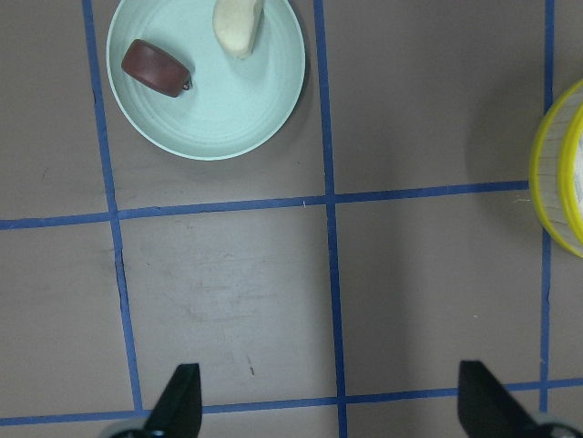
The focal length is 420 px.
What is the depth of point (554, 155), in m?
0.42
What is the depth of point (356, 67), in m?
0.45
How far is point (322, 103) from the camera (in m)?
0.45
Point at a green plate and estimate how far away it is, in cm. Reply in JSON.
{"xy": [238, 102], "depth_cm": 45.2}
